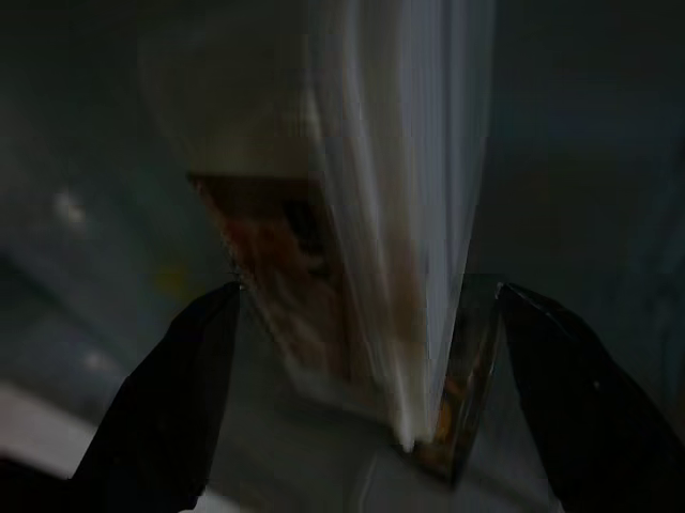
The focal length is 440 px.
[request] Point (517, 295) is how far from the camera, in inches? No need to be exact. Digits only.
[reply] 4
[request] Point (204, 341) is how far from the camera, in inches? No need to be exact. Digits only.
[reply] 3
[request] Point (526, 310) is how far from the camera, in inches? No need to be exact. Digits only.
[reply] 4
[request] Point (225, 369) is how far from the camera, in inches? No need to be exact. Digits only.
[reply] 4
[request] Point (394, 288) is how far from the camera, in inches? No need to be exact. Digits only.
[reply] 4
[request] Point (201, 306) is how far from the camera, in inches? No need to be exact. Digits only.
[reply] 4
